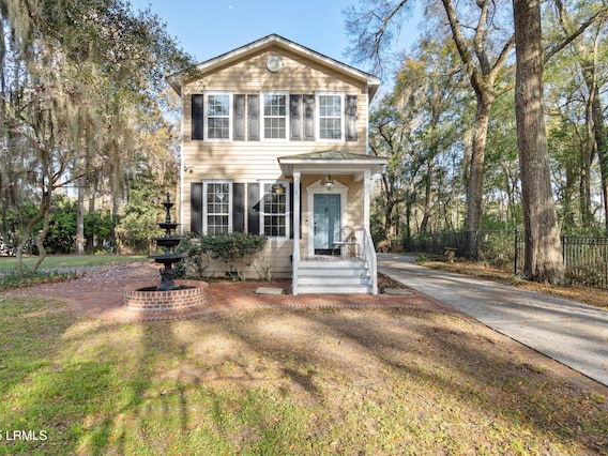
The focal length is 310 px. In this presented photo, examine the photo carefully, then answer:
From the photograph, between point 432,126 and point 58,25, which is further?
point 432,126

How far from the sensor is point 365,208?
8.04 m

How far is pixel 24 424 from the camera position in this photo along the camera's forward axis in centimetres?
251

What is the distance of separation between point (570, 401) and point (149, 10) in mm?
9277

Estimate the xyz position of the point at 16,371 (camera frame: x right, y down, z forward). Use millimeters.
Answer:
(-3076, 1542, 3322)

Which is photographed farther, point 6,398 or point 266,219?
point 266,219

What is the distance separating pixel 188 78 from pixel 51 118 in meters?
3.65

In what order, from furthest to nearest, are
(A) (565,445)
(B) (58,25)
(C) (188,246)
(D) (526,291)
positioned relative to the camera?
(C) (188,246) → (D) (526,291) → (B) (58,25) → (A) (565,445)

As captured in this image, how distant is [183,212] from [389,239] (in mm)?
20033

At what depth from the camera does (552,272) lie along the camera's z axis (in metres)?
7.73

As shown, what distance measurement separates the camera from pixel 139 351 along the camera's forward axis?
3900 millimetres

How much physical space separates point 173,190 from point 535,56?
72.1 ft

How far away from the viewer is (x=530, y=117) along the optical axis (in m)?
8.09

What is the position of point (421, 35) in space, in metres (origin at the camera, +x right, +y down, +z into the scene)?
(5.50, -9.00, 14.40)

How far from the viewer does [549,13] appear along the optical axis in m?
12.4

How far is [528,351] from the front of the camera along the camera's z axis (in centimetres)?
391

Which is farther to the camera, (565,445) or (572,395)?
(572,395)

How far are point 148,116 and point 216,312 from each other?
5123mm

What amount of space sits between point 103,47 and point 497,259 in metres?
13.6

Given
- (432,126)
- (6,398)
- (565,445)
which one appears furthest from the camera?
(432,126)

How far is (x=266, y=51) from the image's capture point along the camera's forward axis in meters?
9.57

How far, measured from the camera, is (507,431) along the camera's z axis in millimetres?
2394

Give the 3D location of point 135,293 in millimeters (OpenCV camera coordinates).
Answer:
(-3244, 1268, 5958)
